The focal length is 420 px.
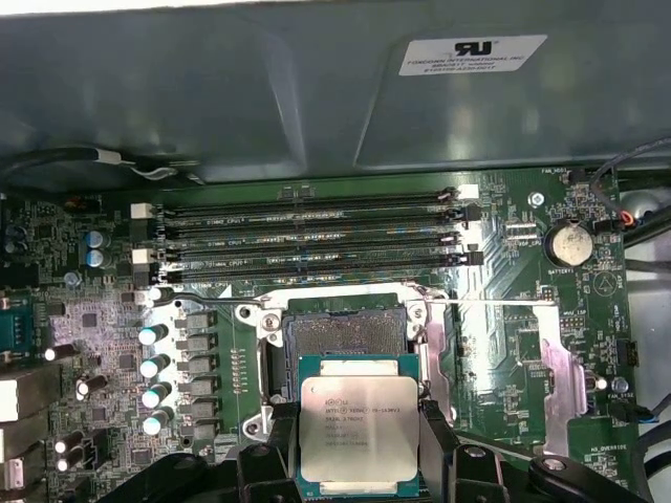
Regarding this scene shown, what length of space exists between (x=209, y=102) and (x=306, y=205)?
0.298 ft

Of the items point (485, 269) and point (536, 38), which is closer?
point (536, 38)

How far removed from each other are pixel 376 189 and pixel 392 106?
0.259ft

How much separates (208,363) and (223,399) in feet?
0.069

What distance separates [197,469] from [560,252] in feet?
0.598

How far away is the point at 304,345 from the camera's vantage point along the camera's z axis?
0.197 meters

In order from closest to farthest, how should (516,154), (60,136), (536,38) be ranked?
(536,38) → (60,136) → (516,154)

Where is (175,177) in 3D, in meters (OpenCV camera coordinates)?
(-0.073, -0.036, 0.192)

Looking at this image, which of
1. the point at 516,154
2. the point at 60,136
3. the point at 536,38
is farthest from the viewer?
the point at 516,154

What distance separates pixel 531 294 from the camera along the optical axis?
205mm

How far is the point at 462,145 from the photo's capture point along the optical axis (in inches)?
6.64

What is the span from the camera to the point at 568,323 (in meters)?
0.206

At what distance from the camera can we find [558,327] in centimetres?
15.0

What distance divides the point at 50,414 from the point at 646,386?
303mm

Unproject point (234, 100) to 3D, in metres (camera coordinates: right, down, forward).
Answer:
(-0.027, -0.043, 0.115)

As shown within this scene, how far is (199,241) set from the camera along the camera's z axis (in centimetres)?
19.9

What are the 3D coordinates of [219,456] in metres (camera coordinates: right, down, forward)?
(-0.054, 0.096, 0.197)

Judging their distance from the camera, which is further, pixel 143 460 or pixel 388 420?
pixel 143 460

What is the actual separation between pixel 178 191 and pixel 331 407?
12.5 centimetres

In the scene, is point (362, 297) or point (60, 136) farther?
point (362, 297)

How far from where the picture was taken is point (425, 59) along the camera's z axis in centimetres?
9.6

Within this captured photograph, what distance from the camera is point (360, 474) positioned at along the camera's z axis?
0.487ft

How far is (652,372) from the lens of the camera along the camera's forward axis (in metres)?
0.220
